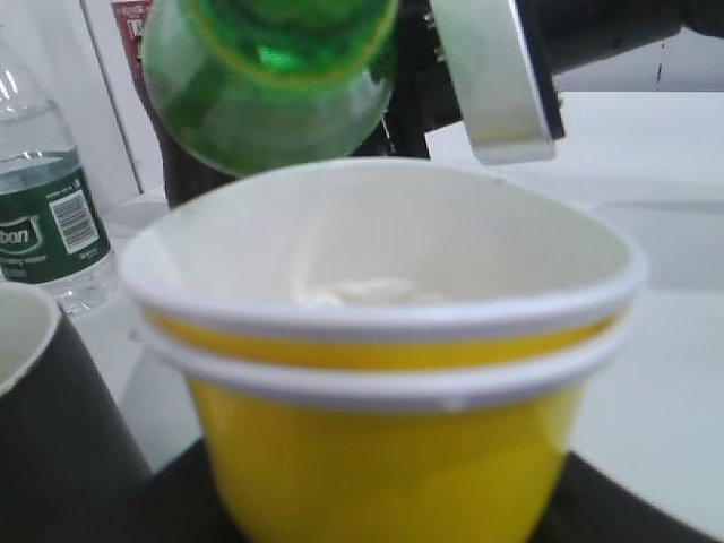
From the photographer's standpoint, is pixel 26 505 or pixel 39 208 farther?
pixel 39 208

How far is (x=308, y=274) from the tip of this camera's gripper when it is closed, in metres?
0.03

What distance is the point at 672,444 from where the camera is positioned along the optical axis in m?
0.20

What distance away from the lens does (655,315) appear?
263 millimetres

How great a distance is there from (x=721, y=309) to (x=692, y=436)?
0.09 metres

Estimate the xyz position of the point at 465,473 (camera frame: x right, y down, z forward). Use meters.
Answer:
(0.011, 0.024, 0.060)

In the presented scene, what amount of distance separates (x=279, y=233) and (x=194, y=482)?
0.178ft

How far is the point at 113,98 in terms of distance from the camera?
18.69 inches

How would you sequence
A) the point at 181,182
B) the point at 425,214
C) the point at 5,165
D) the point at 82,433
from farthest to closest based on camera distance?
the point at 181,182
the point at 5,165
the point at 82,433
the point at 425,214

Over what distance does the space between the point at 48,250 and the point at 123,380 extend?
0.304 ft

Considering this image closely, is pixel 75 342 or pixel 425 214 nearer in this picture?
pixel 425 214

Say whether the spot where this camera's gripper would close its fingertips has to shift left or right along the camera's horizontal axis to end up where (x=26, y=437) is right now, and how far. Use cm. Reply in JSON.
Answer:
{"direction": "left", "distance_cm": 8.2}

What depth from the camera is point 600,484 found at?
7.5 cm

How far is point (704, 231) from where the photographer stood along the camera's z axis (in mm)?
328

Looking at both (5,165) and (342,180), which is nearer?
(342,180)

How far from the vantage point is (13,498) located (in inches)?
5.16

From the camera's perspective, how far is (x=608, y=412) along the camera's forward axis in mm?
212

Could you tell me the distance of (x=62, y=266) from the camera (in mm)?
307

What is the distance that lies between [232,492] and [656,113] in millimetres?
585

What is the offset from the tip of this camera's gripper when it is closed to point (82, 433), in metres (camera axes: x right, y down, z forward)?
(-0.076, 0.016, 0.028)

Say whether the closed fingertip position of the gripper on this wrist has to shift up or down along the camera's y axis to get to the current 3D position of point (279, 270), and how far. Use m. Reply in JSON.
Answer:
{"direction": "up", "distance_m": 0.028}

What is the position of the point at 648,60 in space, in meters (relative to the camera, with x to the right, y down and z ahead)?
(0.334, -0.224, 0.654)

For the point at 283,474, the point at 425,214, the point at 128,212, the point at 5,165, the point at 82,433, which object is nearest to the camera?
the point at 283,474

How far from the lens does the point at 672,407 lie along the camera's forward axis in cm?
21.1

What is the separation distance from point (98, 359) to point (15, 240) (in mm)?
80

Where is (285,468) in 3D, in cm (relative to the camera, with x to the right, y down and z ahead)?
(-0.9, 2.4, 6.2)

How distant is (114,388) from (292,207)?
18.5 cm
